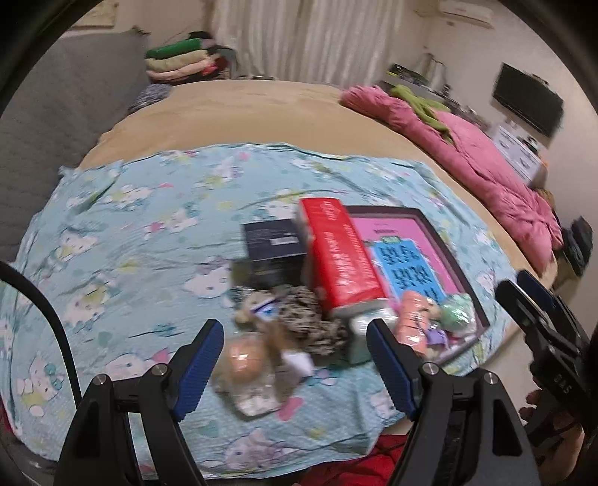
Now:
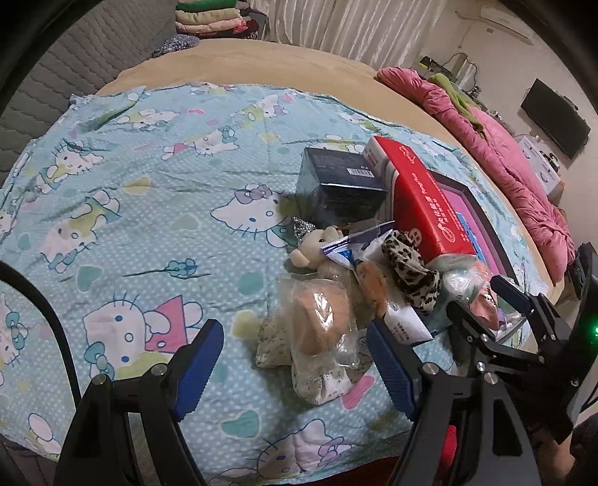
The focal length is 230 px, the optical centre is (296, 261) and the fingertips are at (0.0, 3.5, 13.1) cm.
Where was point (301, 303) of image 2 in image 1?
[226, 354]
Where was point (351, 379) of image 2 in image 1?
[277, 400]
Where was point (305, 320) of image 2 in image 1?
[229, 364]
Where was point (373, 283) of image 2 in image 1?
[277, 336]
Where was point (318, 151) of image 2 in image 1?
[253, 226]
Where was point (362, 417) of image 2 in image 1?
[298, 427]
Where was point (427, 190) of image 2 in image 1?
[341, 246]
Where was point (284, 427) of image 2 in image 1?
[236, 431]
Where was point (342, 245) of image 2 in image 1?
[267, 305]
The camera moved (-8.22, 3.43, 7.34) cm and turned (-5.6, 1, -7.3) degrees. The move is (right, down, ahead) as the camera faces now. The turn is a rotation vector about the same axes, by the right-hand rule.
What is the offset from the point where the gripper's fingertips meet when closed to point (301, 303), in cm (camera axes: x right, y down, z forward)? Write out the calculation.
Match in image 1: (226, 354)
Lens distortion: too large to triangulate
Depth ≈ 13.3 cm
Right of the camera = (x - centre x) · depth / focal length = (301 - 296) · 13.3 / 230 = 0.3 cm
Down from the camera = (y - centre y) · depth / focal length = (303 - 261) · 13.3 / 230 = 2.4 cm
Offset = (right, down, depth) - fingertips = (0.3, 2.4, 13.3) - (0.0, 3.5, 13.1) = (0.3, -1.1, 0.2) cm
Would the fingertips close on that exact spot? maybe
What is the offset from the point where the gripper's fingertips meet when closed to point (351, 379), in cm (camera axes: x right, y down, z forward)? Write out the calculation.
Match in image 1: (277, 400)
Lens distortion: too large to triangulate
Depth ≈ 15.6 cm
Right of the camera ≈ 4.2 cm
Down from the camera ≈ 9.0 cm
Offset = (right, down, depth) - fingertips = (4.2, 9.0, 15.6) - (0.0, 3.5, 13.1) = (4.2, 5.5, 2.5) cm
Would the fingertips close on that exact spot? no
